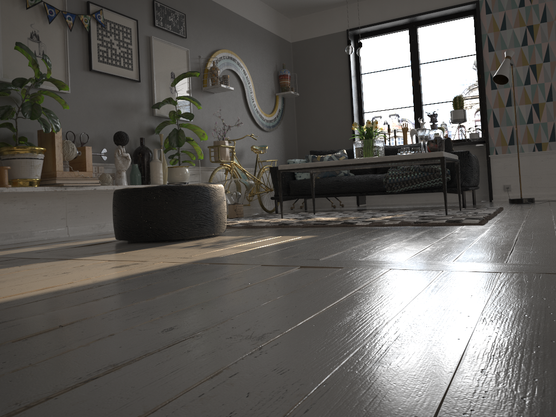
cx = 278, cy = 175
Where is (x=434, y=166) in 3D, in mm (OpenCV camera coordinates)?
(1587, -88, 4868)

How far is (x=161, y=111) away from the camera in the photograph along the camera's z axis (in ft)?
16.0

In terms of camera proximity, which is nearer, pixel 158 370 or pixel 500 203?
pixel 158 370

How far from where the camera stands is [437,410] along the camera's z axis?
0.56m

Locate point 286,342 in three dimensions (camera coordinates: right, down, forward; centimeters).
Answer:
(1, 29, 84)

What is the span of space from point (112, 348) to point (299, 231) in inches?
91.4

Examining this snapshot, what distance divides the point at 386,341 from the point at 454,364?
0.14 m

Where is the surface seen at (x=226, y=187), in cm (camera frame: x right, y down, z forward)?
(-54, 12, 504)

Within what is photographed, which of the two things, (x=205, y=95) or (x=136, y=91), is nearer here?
(x=136, y=91)

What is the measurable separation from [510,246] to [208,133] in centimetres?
414

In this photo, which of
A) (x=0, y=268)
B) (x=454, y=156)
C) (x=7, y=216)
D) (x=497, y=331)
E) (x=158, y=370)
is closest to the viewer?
(x=158, y=370)

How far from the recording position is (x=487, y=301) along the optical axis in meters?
1.04

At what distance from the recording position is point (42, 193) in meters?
3.68

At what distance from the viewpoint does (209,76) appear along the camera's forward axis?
555 centimetres

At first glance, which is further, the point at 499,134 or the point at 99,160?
the point at 499,134

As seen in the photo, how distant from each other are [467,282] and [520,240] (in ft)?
3.29

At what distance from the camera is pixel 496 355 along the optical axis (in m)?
0.71

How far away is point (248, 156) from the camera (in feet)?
20.6

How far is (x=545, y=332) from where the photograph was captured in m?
0.80

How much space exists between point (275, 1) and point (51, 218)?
4.56m

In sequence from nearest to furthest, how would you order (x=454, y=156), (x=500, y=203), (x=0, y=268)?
(x=0, y=268), (x=454, y=156), (x=500, y=203)

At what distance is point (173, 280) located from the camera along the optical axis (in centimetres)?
150

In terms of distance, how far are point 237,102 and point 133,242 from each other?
11.3 ft
